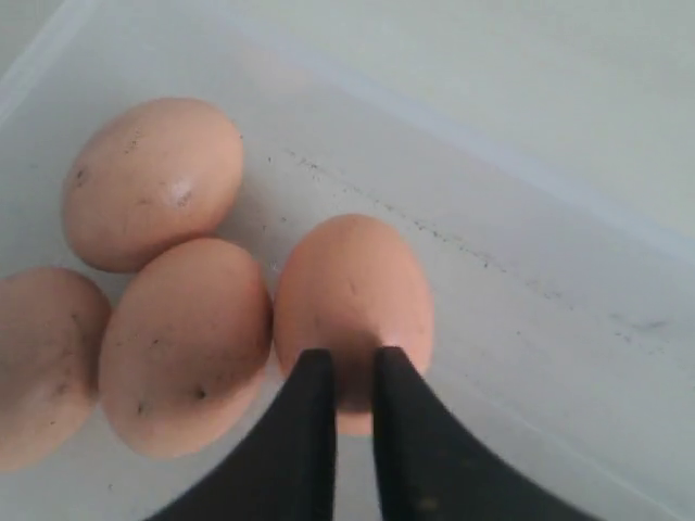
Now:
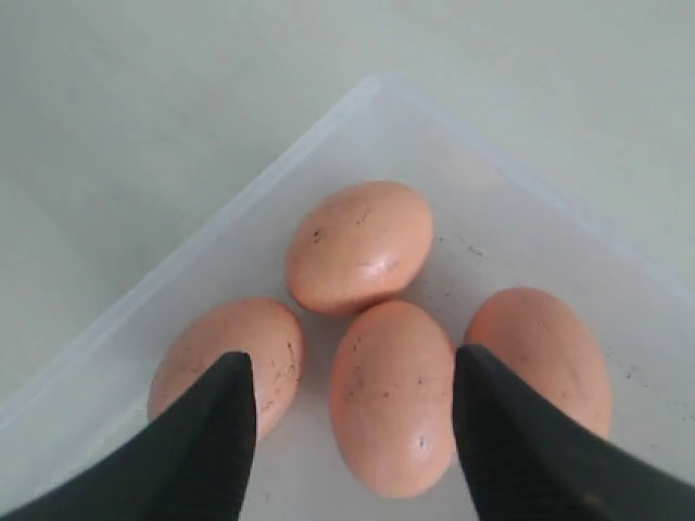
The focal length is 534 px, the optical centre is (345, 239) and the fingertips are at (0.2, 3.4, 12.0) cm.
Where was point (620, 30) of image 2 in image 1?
out of view
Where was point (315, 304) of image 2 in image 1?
[102, 259]
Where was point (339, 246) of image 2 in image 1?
[110, 186]
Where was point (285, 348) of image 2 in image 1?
[68, 322]
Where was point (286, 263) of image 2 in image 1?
[63, 216]
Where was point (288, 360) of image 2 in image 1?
[75, 334]
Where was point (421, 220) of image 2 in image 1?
[216, 139]
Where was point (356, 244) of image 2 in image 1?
[131, 180]
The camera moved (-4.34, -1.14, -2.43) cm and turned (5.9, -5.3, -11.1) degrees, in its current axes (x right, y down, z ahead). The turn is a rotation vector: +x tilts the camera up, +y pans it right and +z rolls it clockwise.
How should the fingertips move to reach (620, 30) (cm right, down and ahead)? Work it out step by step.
Match in image 1: out of view, so can't triangulate
Depth by eye ≈ 25.1 cm
Right of the camera ≈ 12.8 cm
Down from the camera ≈ -9.7 cm
Offset = (right, down, depth) - fingertips = (12.8, -9.7, 25.1) - (0.2, 3.4, 12.0) = (12.6, -13.1, 13.1) cm
If I closed now, would that point be between the fingertips? no
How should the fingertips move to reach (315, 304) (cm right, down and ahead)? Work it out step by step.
Match in image 1: (102, 259)
Lens distortion: small
Without the rotation = (102, 259) rotated by (-5.9, 5.3, 11.1) degrees = (154, 271)
Disparity in x = 154 - 315 = -161 px
Pixels from centre = 154 - 345 = -191 px
Depth = (focal length × move right - pixels from centre × move ahead) / disparity = (534 × (-4.34) - (-191) × (-2.43)) / (-161) = (-2317.56 - 464.13) / (-161) = -2781.69 / (-161) = 17.3 cm
Right of the camera = (x - centre x) × depth / focal length = (315 - 345) × 17.3 / 534 = -1.0 cm
Down from the camera = (y - centre y) × depth / focal length = (304 - 239) × 17.3 / 534 = 2.1 cm
Offset = (right, down, depth) - fingertips = (-1.0, 2.1, 17.3) - (0.2, 3.4, 12.0) = (-1.2, -1.3, 5.3) cm
If I closed now, would that point be between the fingertips? no
